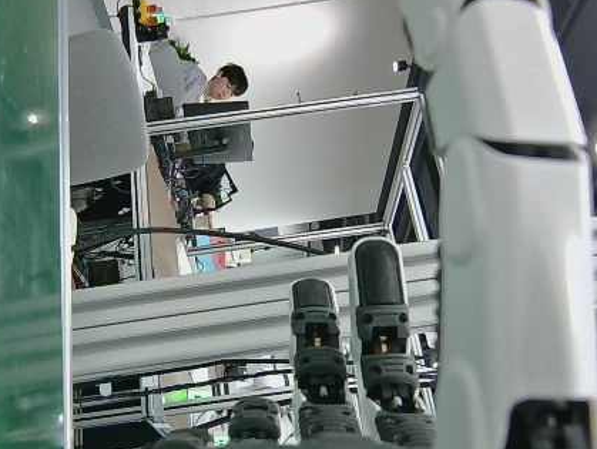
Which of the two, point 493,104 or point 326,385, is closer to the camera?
point 493,104

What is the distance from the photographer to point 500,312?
0.08 m

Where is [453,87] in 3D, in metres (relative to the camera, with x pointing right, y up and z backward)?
(0.021, 0.019, -0.094)

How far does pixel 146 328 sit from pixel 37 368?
19.4 centimetres

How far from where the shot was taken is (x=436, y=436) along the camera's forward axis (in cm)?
8.8

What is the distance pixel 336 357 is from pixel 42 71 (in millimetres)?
225

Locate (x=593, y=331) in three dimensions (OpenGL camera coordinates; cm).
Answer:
(3.6, -1.3, -8.2)

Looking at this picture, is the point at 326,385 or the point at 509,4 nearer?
the point at 509,4

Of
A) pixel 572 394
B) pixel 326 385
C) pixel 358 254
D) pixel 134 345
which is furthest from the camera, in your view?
pixel 134 345

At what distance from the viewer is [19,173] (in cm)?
28.0

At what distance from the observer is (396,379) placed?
21.8cm

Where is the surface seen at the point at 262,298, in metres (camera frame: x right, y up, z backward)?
(-0.026, -0.053, -0.473)

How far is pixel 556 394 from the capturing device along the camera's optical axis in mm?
79

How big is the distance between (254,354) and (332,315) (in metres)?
0.23

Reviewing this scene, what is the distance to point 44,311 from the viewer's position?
0.29 meters

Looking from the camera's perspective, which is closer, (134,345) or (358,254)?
(358,254)

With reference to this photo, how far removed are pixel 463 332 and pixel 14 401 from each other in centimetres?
20.6

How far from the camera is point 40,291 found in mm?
287

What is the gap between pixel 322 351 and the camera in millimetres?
228

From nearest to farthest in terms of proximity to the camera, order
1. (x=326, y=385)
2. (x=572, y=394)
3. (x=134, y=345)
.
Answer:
1. (x=572, y=394)
2. (x=326, y=385)
3. (x=134, y=345)

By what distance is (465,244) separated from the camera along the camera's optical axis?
8.7 cm

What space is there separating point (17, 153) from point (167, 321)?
0.21 m

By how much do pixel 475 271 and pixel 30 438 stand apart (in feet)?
0.72
